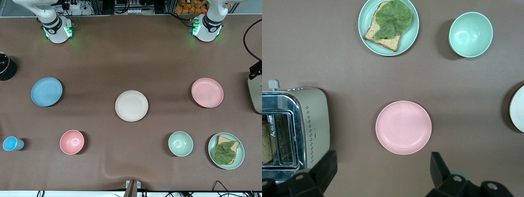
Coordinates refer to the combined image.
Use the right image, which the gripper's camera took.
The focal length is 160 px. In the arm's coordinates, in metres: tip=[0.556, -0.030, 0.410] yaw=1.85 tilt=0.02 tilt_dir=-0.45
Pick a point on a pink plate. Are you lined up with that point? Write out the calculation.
Pink plate: at (403, 127)
Going straight down, the gripper lands at: (393, 105)
Error right in the image ~ 0.038 m
Error up in the image ~ -0.082 m
Image right, in the arm's axes = (cos(yaw), sin(yaw)) = (cos(1.85), sin(1.85)) = (-0.276, 0.961)
Image up, in the arm's axes = (-sin(yaw), cos(yaw)) = (-0.961, -0.276)
Move = error right * image right + error up * image up = 0.038 * (-0.276, 0.961) + (-0.082) * (-0.961, -0.276) = (0.068, 0.059) m
New position = tip + move = (0.556, -0.030) + (0.068, 0.059) = (0.624, 0.029) m
Length of the move = sqrt(0.068**2 + 0.059**2) = 0.090 m
Lined up (within 0.02 m)? 0.090 >= 0.02, so no
